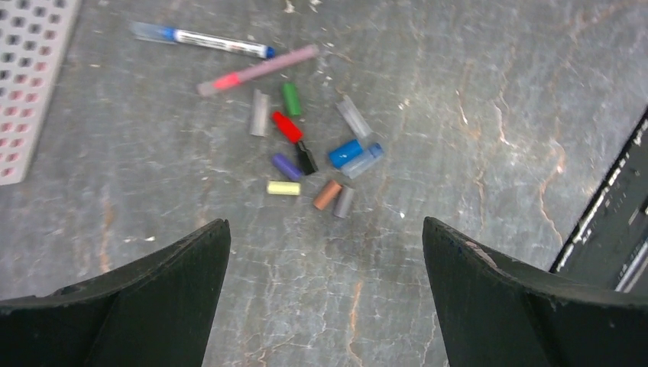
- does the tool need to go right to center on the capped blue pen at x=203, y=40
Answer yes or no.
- no
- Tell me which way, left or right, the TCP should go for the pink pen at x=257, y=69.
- Left!
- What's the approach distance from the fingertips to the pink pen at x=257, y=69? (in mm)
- Approximately 199 mm.
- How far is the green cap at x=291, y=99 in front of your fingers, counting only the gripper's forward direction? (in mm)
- The green cap at x=291, y=99: 178 mm.
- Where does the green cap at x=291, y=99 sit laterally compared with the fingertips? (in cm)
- It's 3.3 cm to the left.
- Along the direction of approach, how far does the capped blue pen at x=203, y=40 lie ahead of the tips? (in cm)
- 22.0 cm.
